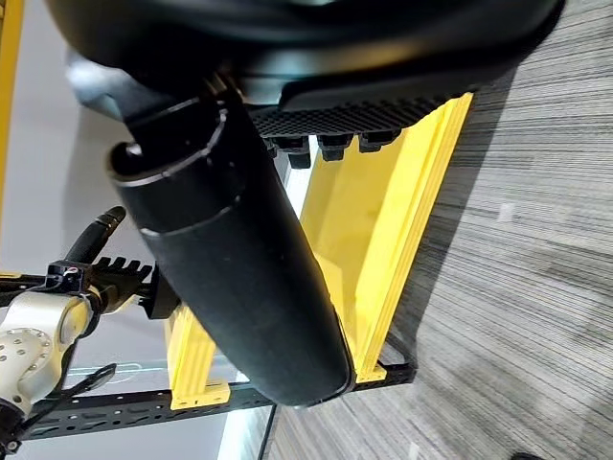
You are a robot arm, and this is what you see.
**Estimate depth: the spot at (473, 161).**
27.2 inches

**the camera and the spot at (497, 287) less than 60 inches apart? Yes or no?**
Yes

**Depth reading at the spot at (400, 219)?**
23.9 inches

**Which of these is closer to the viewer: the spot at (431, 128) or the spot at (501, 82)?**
The spot at (431, 128)

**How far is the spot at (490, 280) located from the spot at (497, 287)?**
0.8 inches

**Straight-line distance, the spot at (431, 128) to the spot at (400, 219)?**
7.4 inches

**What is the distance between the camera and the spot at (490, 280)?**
24.4 inches

